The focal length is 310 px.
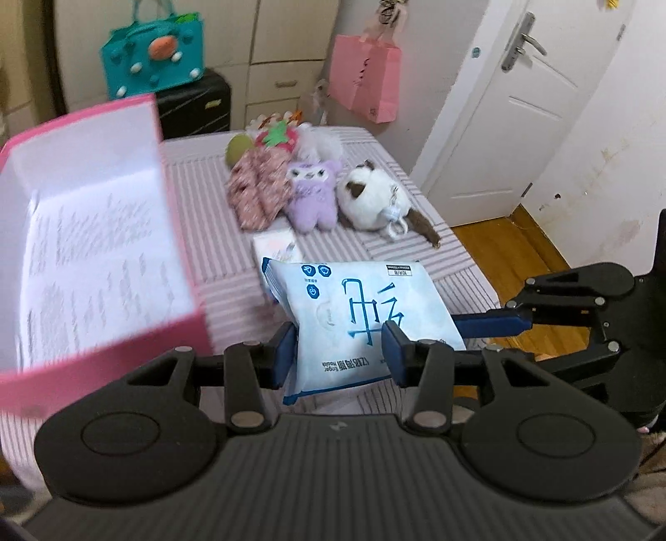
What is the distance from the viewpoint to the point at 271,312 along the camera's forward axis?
0.270 meters

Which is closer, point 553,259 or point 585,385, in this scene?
point 585,385

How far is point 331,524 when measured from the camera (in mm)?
31

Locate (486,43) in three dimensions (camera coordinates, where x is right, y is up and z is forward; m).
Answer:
(0.401, 0.570, 0.609)

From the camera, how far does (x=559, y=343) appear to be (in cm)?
111.6

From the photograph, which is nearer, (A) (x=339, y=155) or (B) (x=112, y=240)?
(B) (x=112, y=240)

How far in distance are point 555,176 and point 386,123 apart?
1.040m

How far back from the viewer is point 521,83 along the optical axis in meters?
0.772

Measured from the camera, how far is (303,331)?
0.145 m

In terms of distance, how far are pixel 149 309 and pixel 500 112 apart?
109.9 centimetres

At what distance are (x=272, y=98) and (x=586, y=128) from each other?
4.910 feet

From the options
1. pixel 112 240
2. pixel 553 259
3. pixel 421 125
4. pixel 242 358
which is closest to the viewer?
pixel 242 358

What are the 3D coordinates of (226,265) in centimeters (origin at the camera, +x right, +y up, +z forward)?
(-10.6, -0.8, 28.8)

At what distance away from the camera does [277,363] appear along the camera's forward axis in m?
0.106

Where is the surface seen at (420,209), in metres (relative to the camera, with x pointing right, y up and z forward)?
(0.117, 0.067, 0.416)

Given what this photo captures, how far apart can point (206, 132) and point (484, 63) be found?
85.7 cm

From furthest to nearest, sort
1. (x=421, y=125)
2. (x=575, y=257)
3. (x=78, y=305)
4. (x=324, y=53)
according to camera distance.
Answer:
(x=575, y=257)
(x=324, y=53)
(x=421, y=125)
(x=78, y=305)

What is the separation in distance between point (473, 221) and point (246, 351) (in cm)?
157.3

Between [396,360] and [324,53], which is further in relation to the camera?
[324,53]

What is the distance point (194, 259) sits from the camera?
0.282 metres

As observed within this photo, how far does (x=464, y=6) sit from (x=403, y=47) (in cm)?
25.5

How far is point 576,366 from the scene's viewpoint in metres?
0.114

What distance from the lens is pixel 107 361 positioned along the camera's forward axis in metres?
0.128
